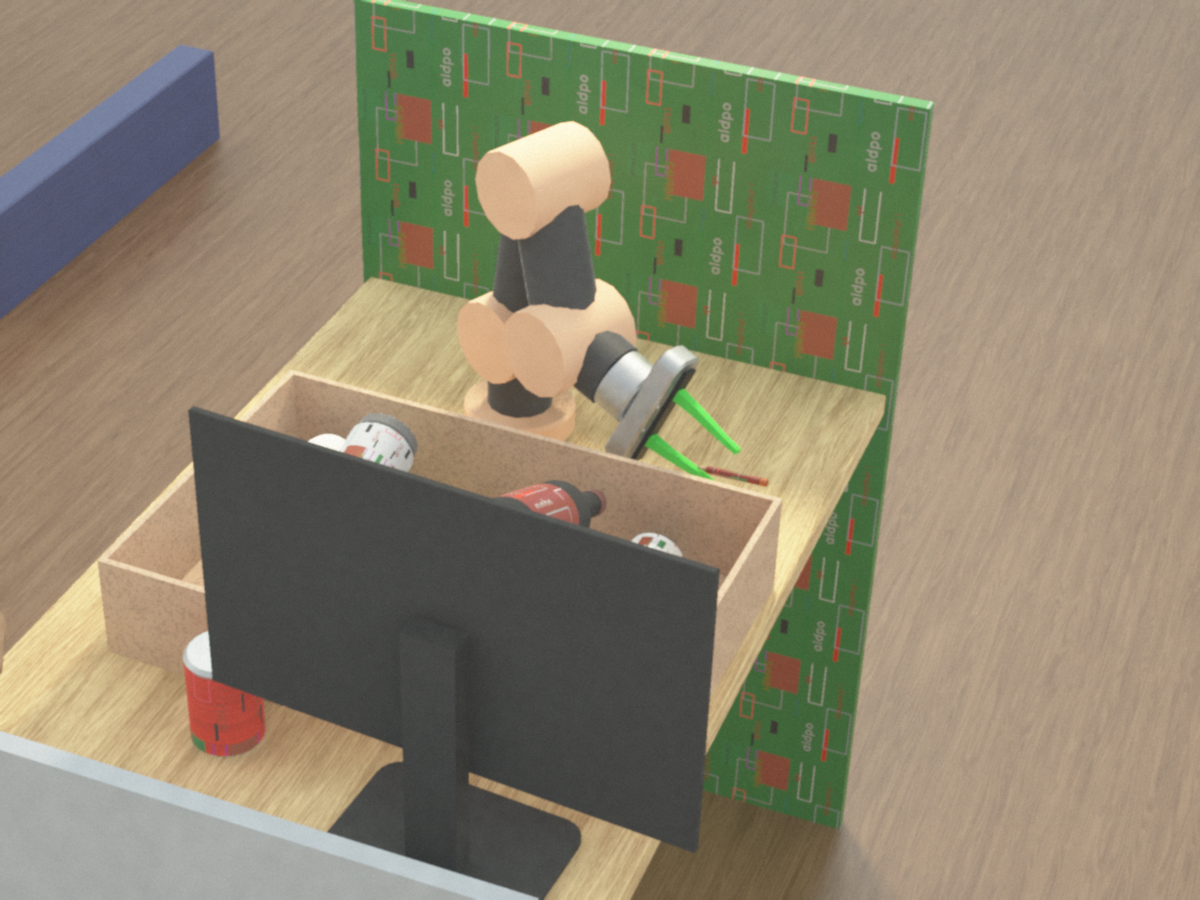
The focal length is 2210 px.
How much distance separates the camera from the pen near (735, 475), in m? Answer: 2.43
How much distance separates the camera from the monitor near (458, 650), in m? Answer: 1.91
How much distance separates the camera from the spot at pixel (854, 861), in m? Answer: 3.14
How much distance separates the camera from the spot at pixel (185, 568), in m? Answer: 2.42
How much distance separates the camera from the can near (219, 707), in m? Answer: 2.15
